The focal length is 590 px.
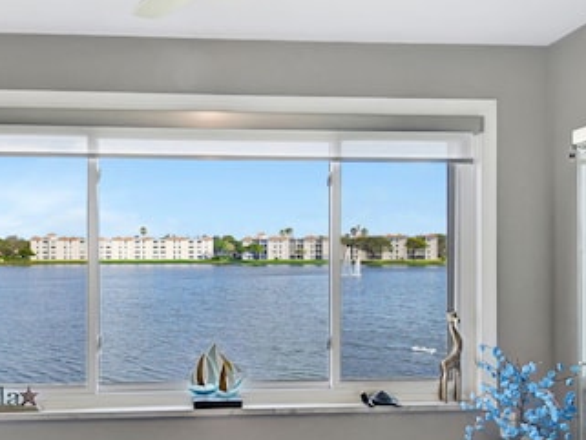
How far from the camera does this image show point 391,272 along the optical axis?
10.9 ft

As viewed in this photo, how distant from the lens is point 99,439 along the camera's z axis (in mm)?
2866

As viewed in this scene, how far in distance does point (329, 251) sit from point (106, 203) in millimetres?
1242

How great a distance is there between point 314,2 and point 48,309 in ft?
6.66

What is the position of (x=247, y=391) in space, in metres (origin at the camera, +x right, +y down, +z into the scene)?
(-0.25, 0.94, 3.15)

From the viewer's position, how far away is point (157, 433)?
291 centimetres

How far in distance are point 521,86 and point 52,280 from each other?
2725 mm

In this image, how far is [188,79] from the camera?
3046mm

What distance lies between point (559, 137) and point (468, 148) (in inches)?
17.9

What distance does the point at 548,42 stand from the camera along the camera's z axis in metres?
3.31

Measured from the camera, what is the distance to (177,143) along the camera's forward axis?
3.08 metres

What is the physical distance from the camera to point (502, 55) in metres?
3.33

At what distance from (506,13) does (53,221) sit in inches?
96.4

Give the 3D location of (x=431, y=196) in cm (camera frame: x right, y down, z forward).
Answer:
(77, -13, 341)

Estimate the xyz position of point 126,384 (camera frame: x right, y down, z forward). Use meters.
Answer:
(-0.90, 0.89, 3.06)

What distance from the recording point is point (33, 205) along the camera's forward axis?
3032 mm

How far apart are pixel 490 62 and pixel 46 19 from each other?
228cm

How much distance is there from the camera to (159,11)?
208 cm
